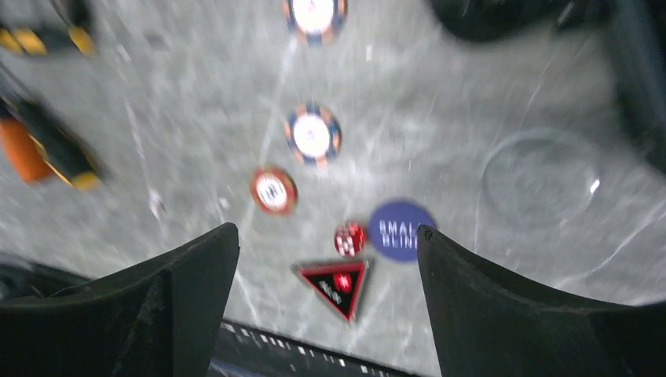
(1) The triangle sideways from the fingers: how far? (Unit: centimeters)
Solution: Right 0.3 centimeters.
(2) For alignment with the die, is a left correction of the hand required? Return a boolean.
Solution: False
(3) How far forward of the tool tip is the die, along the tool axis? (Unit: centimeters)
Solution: 5.0 centimeters.
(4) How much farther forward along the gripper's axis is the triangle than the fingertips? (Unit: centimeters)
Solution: 3.3 centimeters.
